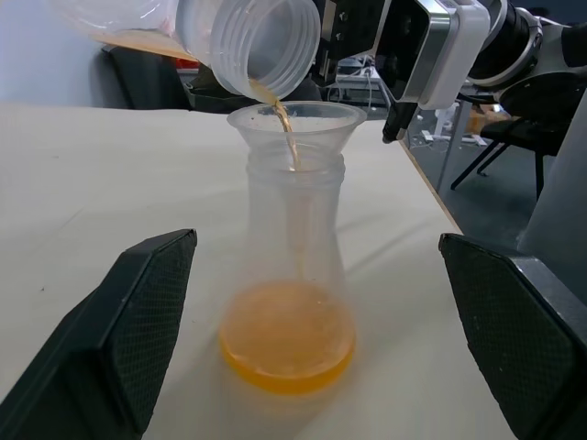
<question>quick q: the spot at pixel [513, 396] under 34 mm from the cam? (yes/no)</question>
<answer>no</answer>
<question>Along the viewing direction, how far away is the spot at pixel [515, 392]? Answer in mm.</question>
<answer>Roughly 68 mm.</answer>
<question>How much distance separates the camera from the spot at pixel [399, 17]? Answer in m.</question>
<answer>Roughly 0.167 m from the viewpoint.</answer>
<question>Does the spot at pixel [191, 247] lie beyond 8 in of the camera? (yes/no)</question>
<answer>no</answer>
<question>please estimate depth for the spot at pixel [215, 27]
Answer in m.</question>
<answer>0.142 m.</answer>
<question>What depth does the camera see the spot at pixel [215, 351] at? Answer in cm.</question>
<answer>Roughly 21.0 cm.</answer>
